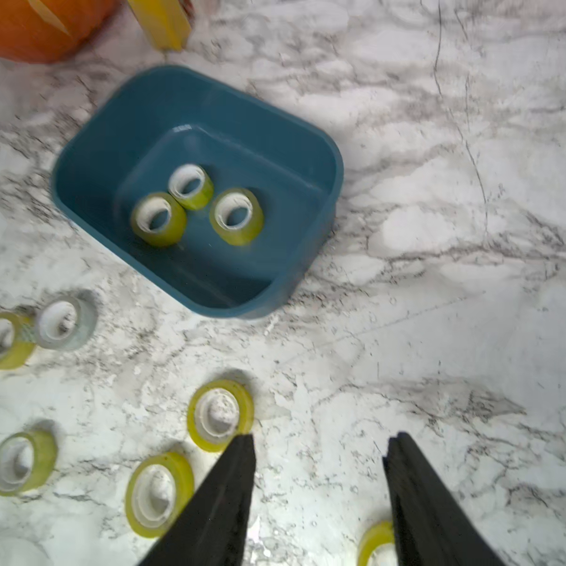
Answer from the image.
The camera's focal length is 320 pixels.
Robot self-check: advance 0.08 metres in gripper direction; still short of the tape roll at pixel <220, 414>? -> yes
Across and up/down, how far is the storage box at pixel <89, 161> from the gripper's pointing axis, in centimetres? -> 22.9 centimetres to the left, 4.4 centimetres up
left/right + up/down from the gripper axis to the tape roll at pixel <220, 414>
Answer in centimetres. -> 8.5 centimetres to the left, 12.5 centimetres down
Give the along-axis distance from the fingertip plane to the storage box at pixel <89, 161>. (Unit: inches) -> 10.2 inches
